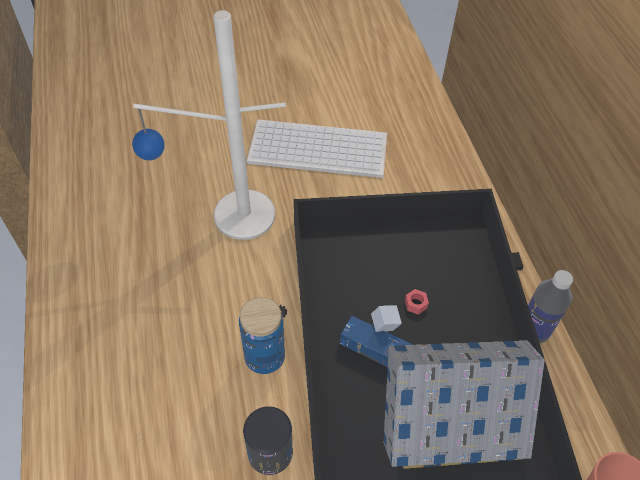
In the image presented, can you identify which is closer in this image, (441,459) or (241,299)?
(441,459)

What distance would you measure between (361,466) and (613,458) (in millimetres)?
386

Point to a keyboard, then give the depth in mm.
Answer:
(318, 148), 1490 mm

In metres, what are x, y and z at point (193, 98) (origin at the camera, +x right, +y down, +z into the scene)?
(-0.302, -0.338, 1.603)

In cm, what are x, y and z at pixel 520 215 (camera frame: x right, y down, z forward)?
(60.0, -7.3, 200.8)

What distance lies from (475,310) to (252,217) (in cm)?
48.0

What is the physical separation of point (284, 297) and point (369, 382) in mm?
233

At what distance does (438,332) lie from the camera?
4.063 ft

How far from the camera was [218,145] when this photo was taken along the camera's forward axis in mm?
1513

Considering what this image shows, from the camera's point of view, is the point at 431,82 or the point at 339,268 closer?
the point at 339,268

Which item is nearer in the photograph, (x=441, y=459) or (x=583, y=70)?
(x=441, y=459)

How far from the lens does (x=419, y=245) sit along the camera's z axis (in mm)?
1355

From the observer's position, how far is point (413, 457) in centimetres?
99.4

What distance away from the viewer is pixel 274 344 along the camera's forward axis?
110.5 cm

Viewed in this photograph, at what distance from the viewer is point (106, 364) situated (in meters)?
1.191

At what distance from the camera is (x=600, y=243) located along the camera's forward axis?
63.55 inches

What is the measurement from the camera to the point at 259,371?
1.172 m

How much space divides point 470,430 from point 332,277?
0.426m

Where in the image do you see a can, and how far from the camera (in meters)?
(268,440), 1.004 meters
